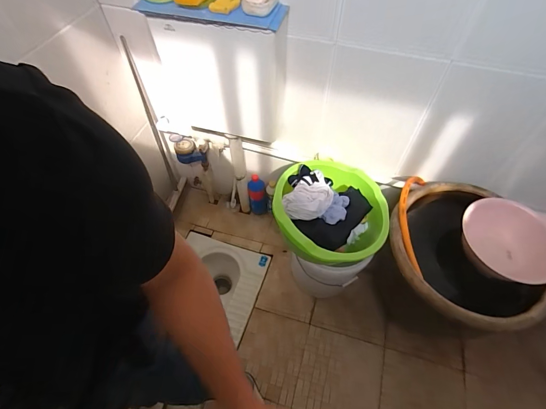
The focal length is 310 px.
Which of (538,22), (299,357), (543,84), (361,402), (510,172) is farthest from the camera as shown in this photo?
(299,357)

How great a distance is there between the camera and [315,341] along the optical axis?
1449mm

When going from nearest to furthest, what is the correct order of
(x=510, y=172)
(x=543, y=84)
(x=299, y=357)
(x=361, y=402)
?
(x=543, y=84) → (x=510, y=172) → (x=361, y=402) → (x=299, y=357)

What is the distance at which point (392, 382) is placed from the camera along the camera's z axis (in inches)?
53.36

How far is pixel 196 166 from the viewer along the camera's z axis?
5.488ft

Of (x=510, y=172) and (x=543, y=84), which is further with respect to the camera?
(x=510, y=172)

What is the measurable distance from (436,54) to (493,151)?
0.447m

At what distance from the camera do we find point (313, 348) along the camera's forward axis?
1.439 m

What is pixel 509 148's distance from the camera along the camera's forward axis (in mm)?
976

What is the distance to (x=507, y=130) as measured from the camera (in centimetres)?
92.0

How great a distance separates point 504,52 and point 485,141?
0.367 meters

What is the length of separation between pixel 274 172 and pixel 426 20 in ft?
3.082

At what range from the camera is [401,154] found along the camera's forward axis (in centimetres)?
113.4

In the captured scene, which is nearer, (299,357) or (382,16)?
(382,16)

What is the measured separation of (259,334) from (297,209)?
0.781m

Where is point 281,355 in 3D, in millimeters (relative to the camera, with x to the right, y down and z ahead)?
(40, 700, 1414)

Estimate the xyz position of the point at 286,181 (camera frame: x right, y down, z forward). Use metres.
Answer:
(0.044, -0.076, 1.034)

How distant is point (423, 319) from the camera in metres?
1.452

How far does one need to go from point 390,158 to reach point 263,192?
66.1 cm

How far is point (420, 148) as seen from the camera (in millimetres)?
1079

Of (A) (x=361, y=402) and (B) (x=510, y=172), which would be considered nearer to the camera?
(B) (x=510, y=172)

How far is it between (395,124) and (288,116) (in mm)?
407

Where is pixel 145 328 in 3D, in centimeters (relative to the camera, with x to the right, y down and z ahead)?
(-19.7, 19.3, 47.7)
